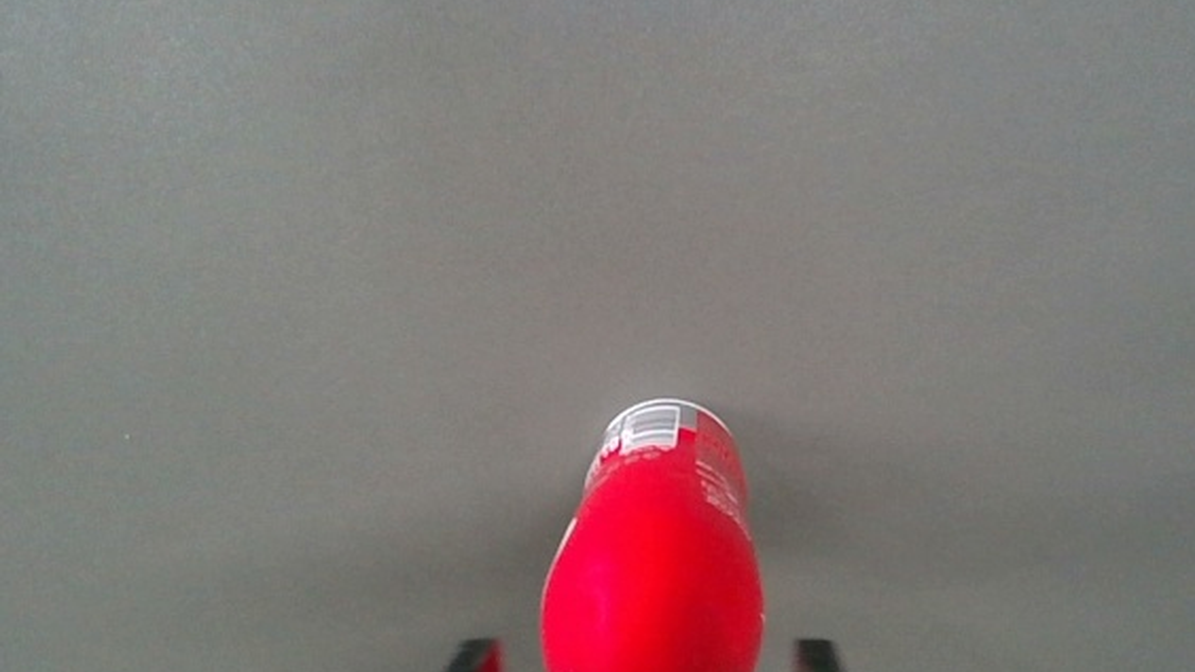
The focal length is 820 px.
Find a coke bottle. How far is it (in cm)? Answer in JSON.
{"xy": [647, 586], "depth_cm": 15.9}
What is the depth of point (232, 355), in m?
0.283
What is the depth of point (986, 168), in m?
0.273
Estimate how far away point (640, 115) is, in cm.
26.7
